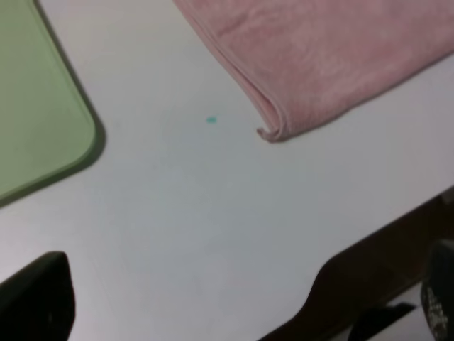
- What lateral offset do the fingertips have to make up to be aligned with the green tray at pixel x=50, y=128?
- Left: 15.8 cm.
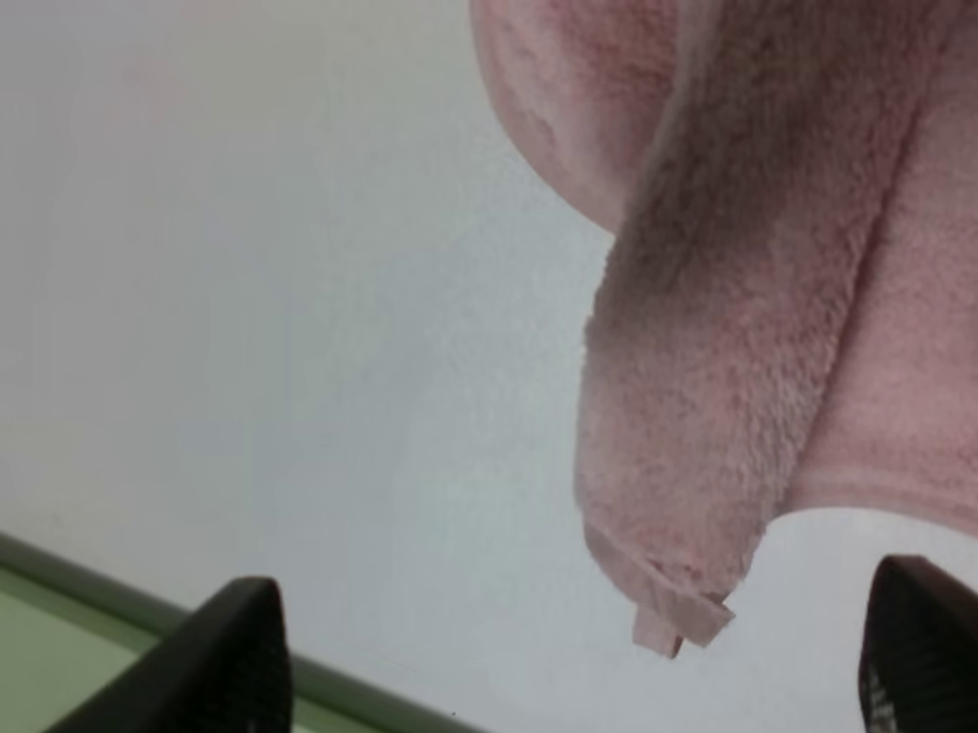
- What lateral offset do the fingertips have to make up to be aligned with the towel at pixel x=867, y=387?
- Right: 4.7 cm.
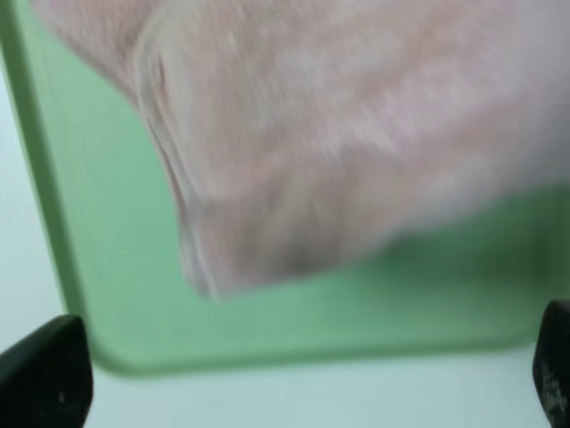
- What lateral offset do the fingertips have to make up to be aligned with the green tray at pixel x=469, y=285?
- Right: 9.1 cm.
